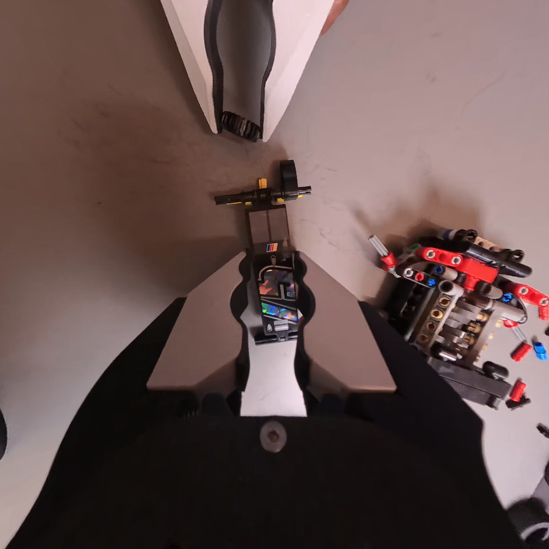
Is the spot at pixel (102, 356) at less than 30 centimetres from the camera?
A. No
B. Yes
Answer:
B. Yes
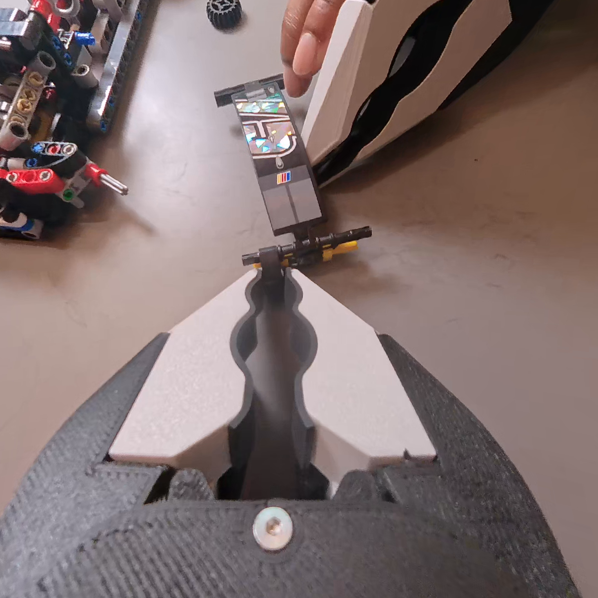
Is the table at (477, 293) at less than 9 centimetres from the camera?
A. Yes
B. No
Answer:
B. No
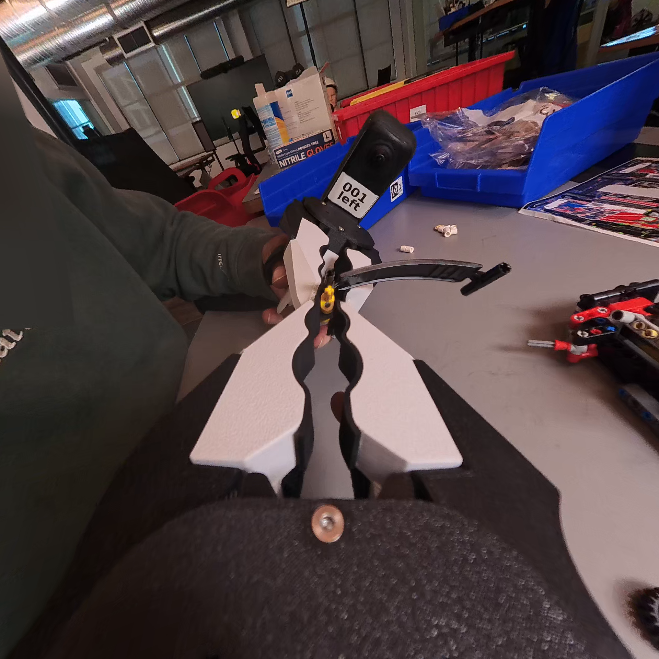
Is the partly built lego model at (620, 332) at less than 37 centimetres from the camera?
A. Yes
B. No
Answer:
A. Yes
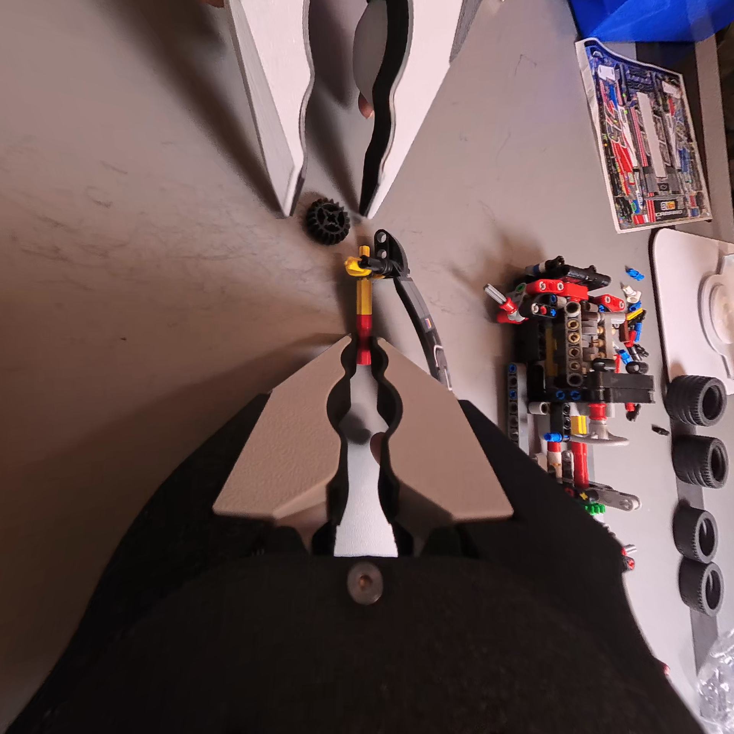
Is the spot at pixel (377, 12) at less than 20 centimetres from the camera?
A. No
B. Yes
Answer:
B. Yes
